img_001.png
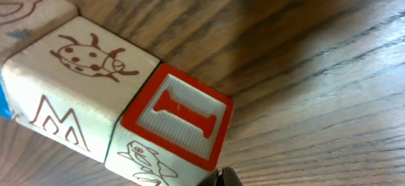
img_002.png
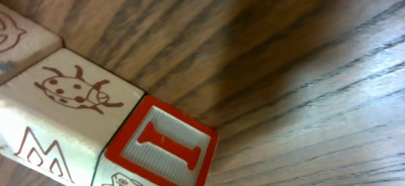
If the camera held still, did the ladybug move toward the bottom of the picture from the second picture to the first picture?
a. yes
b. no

b

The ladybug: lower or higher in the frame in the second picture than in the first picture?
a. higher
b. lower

b

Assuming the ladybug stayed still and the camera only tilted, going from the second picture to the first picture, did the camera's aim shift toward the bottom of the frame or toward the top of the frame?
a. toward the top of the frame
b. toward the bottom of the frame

b

